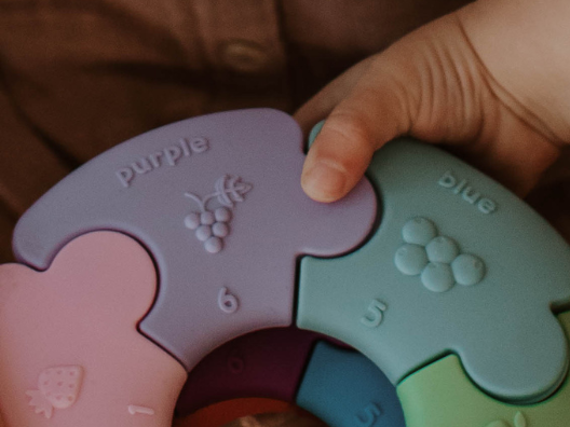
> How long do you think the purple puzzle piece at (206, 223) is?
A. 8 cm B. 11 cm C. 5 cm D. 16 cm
A
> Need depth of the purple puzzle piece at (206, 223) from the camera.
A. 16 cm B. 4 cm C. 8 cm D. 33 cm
D
